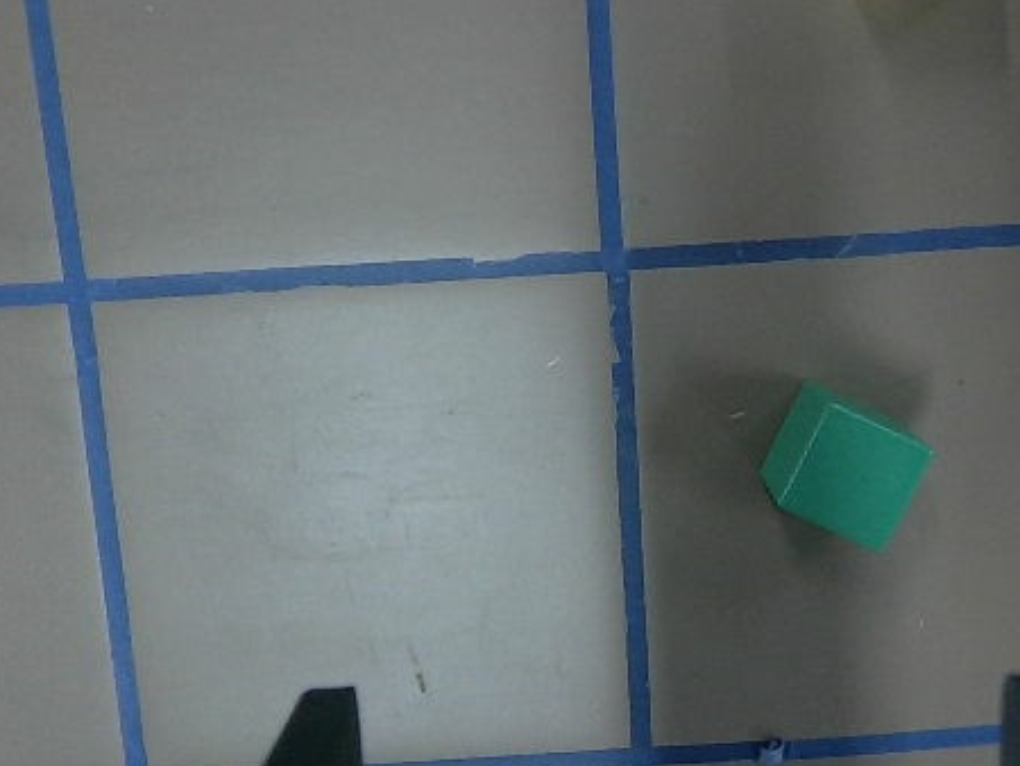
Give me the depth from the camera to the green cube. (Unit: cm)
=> About 43.3 cm
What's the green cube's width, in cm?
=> About 6.1 cm
